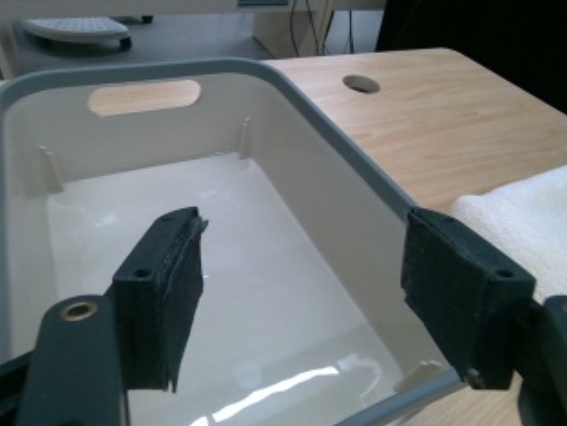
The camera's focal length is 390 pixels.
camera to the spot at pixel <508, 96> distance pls The camera is 55.8 cm from the spot at pixel <508, 96>.
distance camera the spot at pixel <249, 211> It's 31.0 cm away.
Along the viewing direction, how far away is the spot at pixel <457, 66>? Approximately 61.6 cm.
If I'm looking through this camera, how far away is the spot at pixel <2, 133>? I'd estimate 20.6 cm.
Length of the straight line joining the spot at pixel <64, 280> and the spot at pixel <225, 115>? The distance is about 17.8 cm.
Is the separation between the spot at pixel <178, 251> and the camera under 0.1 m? Yes.
